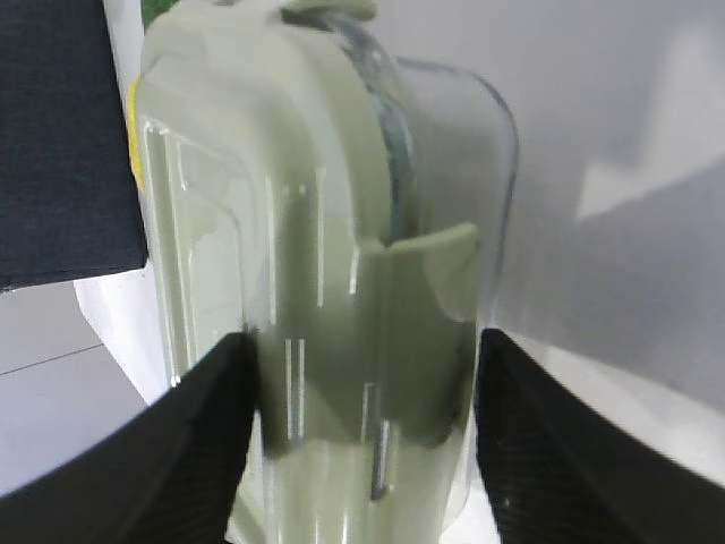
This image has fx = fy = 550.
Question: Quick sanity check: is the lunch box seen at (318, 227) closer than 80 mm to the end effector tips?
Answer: yep

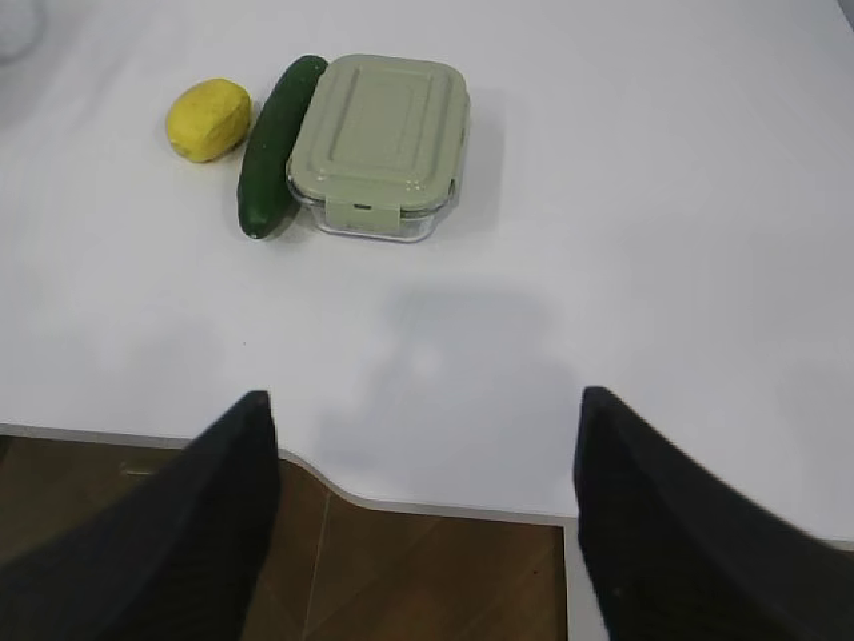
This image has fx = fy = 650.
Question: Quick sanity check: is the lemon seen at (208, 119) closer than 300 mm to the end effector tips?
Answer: nope

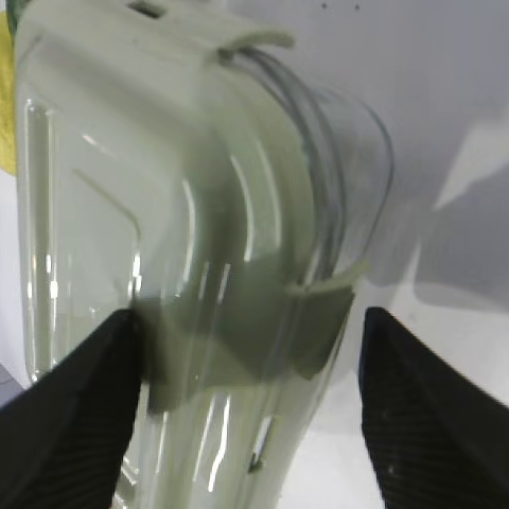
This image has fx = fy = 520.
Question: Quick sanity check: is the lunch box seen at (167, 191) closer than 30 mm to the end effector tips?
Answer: nope

